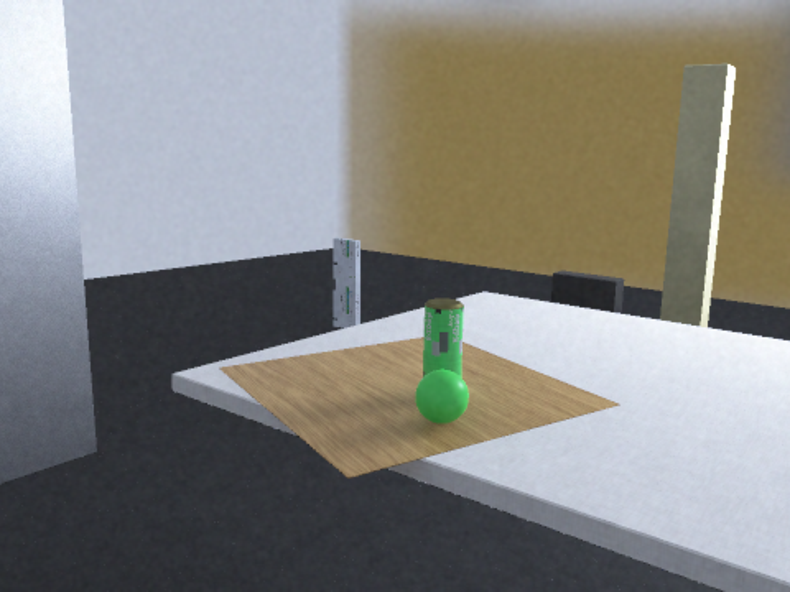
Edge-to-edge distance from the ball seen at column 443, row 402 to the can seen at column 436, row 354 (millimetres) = 34
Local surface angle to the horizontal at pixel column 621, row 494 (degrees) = 0
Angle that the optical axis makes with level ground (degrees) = 12
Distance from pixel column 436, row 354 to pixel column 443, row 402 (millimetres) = 106
